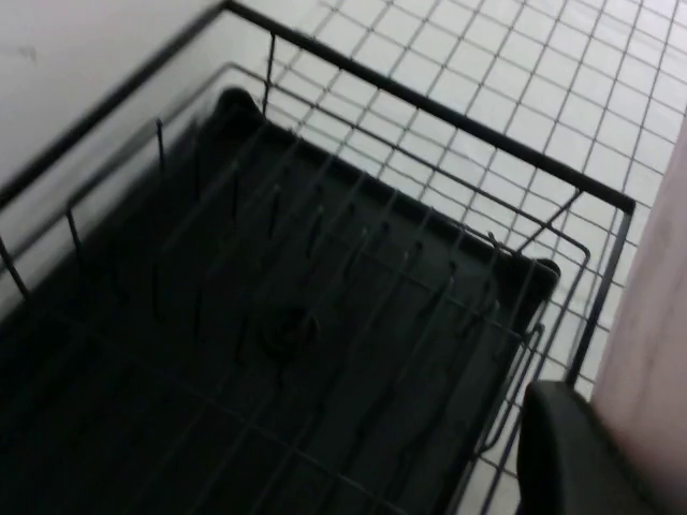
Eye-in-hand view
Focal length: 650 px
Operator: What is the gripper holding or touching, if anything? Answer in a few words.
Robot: Can't tell for sure from this view
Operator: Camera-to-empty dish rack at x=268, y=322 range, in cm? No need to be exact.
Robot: It's roughly 43 centimeters from the lens.
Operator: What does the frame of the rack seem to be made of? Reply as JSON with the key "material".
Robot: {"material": "metal wire"}
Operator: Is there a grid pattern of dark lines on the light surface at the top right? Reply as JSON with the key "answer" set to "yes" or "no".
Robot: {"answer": "yes"}
